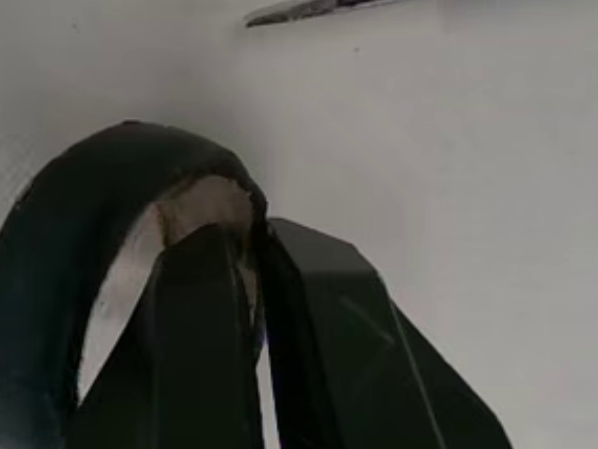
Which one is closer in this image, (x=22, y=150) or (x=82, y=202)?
(x=82, y=202)

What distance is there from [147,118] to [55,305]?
32mm

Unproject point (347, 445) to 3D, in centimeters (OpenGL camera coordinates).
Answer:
(0.3, -1.7, -6.5)

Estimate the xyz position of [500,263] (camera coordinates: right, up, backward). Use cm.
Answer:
(2.4, -0.5, -10.6)

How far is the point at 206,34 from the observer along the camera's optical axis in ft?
0.30

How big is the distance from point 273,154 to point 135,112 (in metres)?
0.02

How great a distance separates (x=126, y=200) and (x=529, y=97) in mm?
45

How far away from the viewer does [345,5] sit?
0.09 meters

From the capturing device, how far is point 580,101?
0.09m

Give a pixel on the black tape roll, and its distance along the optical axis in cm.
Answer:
(24, 313), 7.7 cm

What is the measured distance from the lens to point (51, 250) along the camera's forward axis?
78 millimetres

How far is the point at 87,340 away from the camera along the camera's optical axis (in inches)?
3.13

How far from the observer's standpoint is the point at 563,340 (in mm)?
112

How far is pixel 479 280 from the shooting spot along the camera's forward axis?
0.355 feet

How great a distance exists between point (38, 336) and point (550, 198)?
0.06 metres

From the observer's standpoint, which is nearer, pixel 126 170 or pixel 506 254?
pixel 126 170

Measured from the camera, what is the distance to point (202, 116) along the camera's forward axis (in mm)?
99
